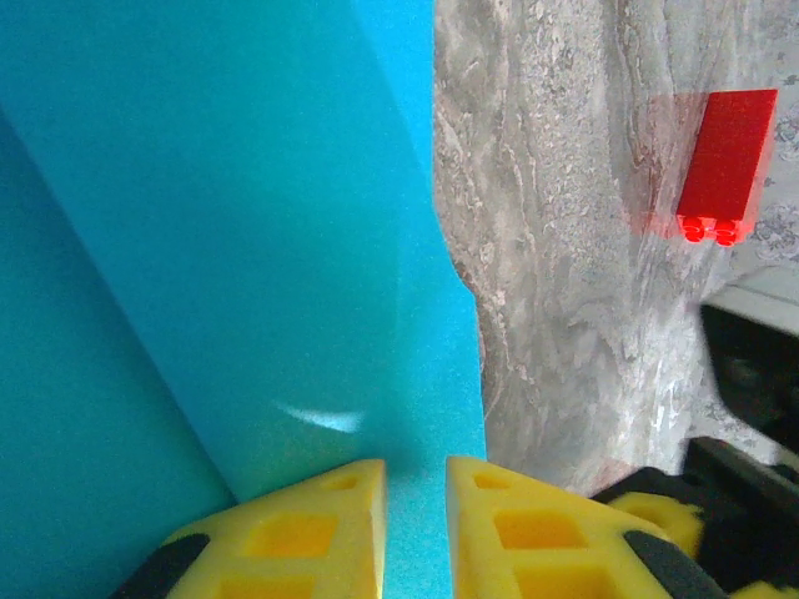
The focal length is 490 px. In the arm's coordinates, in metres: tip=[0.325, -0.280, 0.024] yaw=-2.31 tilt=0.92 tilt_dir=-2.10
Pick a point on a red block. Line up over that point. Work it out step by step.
Red block: at (722, 190)
Spot straight below the gripper: (401, 478)
Error right in the picture: about 0.255 m
Error up in the picture: about 0.043 m
Picture right, in the arm's axes = (cos(yaw), sin(yaw)) = (cos(-2.31), sin(-2.31)) = (-0.674, -0.739)
Picture up, in the arm's axes = (-sin(yaw), cos(yaw)) = (0.739, -0.674)
Move = error right * picture right + error up * picture up = 0.255 * (-0.674, -0.739) + 0.043 * (0.739, -0.674) = (-0.140, -0.217) m
New position = tip + move = (0.325, -0.280) + (-0.140, -0.217) = (0.185, -0.497) m
Distance to move = sqrt((-0.140)^2 + (-0.217)^2) = 0.258 m
Lined up already (within 0.02 m)? 0.258 >= 0.02, so no
